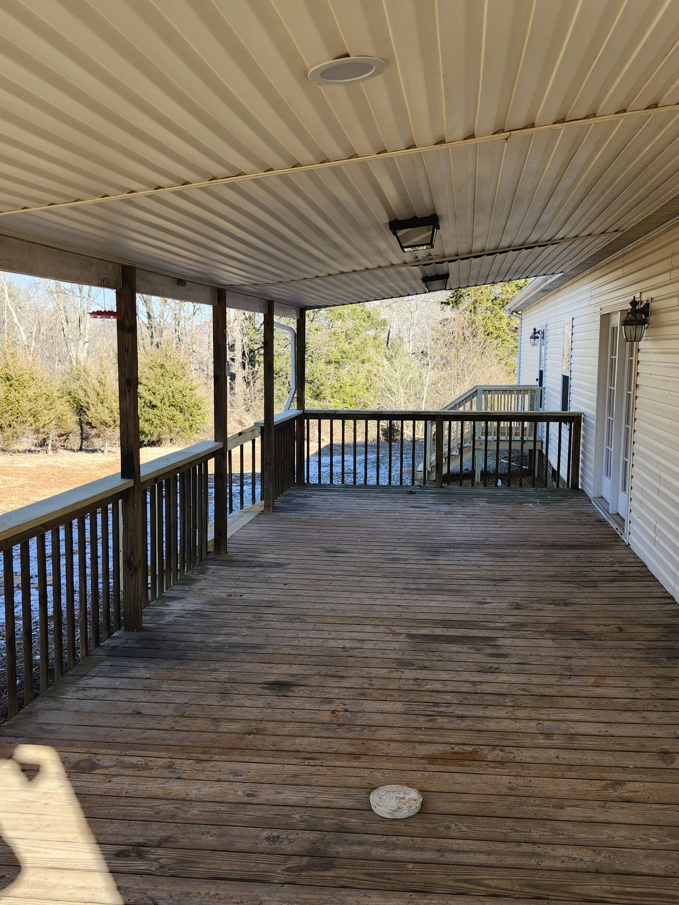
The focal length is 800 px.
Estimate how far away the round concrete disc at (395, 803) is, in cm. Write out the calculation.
Endpoints: (369, 801), (422, 801)
Real span ≈ 18.8 cm
Apparent span = 422 - 369 = 53 px
Depth = focal length × real span / apparent span = 800 × 18.8 / 53 = 283.8 cm
